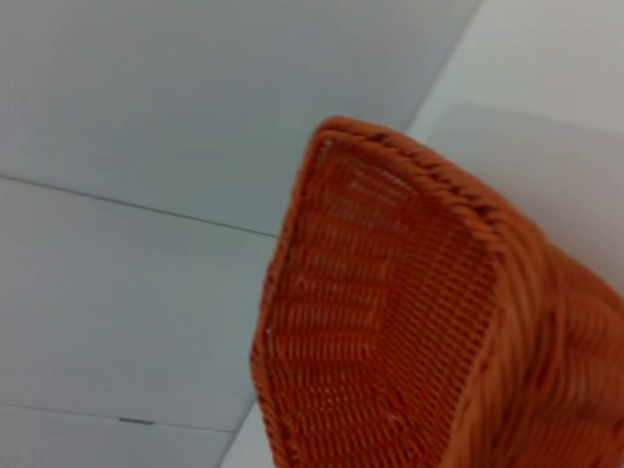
Question: I want the one farther from the camera, the grey wall at (187, 108) or the spot at (226, 271).
Answer: The spot at (226, 271)

Question: I want the one farther from the camera, the spot at (107, 390) or the orange basket at (392, 321).
Answer: The spot at (107, 390)

Question: I want the one farther from the camera, the spot at (244, 100) or the spot at (143, 230).
Answer: The spot at (143, 230)

Question: I want the one farther from the camera, the spot at (71, 124) or the spot at (532, 11).
Answer: The spot at (71, 124)

Question: The spot at (406, 369) — depth?
Answer: Approximately 47.3 centimeters

Question: Could you tell me how far apart the orange basket at (392, 321) and the grey wall at (187, 108) really are?
Answer: Approximately 24.3 centimeters

